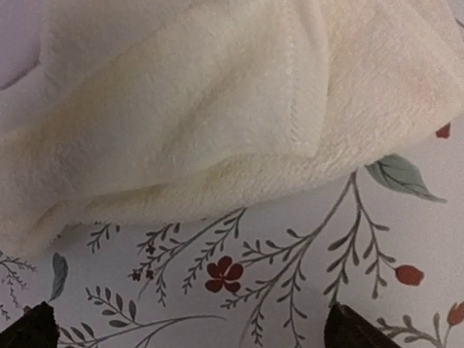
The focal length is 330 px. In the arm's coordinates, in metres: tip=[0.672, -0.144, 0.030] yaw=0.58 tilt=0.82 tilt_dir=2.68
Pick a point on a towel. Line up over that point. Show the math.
Towel: at (224, 71)
Where the gripper would land: (222, 312)
Gap right in the picture ≈ 0.014 m
Gap up in the picture ≈ 0.079 m
Picture right, in the arm's axes = (cos(yaw), sin(yaw)) = (cos(0.58), sin(0.58)) = (0.836, 0.548)
Picture up, in the arm's axes = (-sin(yaw), cos(yaw)) = (-0.548, 0.836)
Move = gap right × picture right + gap up × picture up = 0.014 × (0.836, 0.548) + 0.079 × (-0.548, 0.836) = (-0.032, 0.074) m
Goal = tip + move = (0.672, -0.144) + (-0.032, 0.074) = (0.640, -0.070) m
Distance to move = √((-0.032)² + 0.074²) = 0.081 m
Lined up already (within 0.02 m)? 0.081 ≥ 0.02, so no
